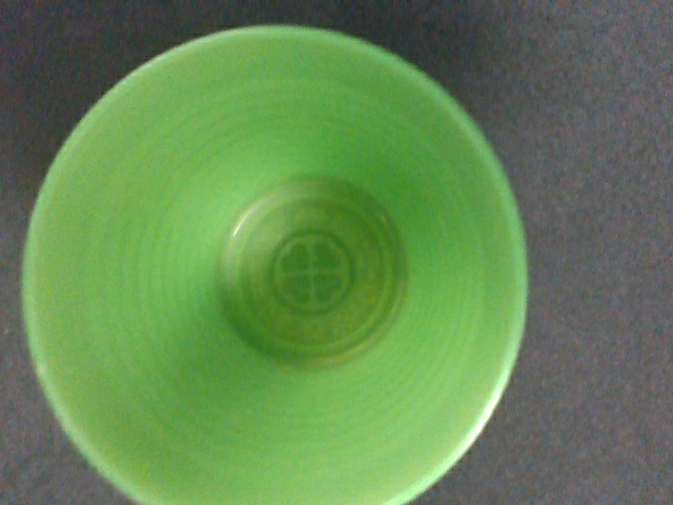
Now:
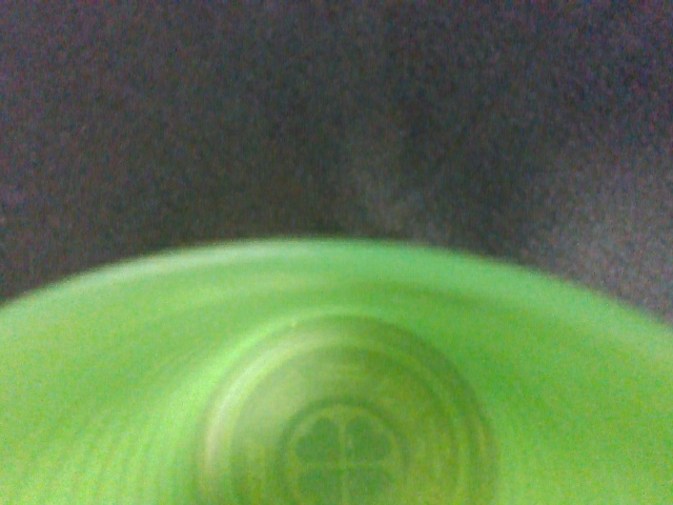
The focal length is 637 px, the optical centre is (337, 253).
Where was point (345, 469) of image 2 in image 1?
[313, 275]
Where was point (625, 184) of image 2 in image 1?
[487, 88]
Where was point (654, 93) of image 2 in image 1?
[504, 29]
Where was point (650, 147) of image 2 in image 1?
[502, 64]
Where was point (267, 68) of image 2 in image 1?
[256, 20]
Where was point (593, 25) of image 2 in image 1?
out of view
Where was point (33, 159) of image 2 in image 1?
[107, 84]
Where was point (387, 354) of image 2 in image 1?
[338, 201]
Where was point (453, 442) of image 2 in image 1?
[381, 255]
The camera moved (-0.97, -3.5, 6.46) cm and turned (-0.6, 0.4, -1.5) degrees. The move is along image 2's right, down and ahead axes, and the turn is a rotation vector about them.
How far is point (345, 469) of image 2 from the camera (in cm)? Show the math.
In image 1: (313, 275)
Lens distortion: small
Without the rotation = (313, 275) rotated by (0.6, -0.4, 1.5) degrees = (308, 268)
Shift in y = 268 - 469 = -201 px
Pixels from centre = 268 - 253 = 15 px
Depth = (focal length * move down - pixels from centre * move ahead) / shift = (637 * (-3.5) - 15 * 6.46) / (-201) = (-2229.5 - 96.9) / (-201) = -2326.4 / (-201) = 11.6 cm
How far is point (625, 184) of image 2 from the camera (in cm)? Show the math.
In image 1: (487, 88)
Lens distortion: small
Without the rotation = (487, 88) rotated by (0.6, -0.4, 1.5) degrees = (487, 85)
Shift in x = 487 - 625 = -138 px
Pixels from centre = 487 - 337 = 150 px
Depth = (focal length * move right - pixels from centre * move ahead) / shift = (637 * (-0.97) - 150 * 6.46) / (-138) = (-617.89 - 969) / (-138) = -1586.89 / (-138) = 11.5 cm
